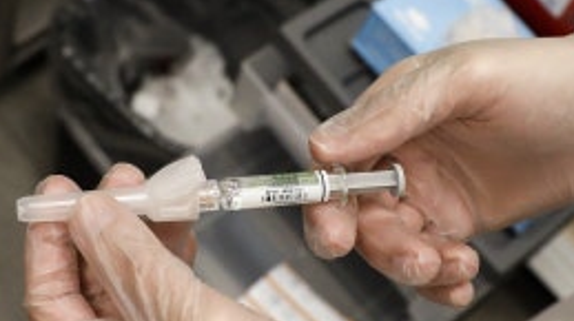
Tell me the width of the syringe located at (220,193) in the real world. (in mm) 24
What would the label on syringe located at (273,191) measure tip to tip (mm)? 45
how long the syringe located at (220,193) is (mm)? 167
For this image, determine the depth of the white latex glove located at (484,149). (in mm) 702
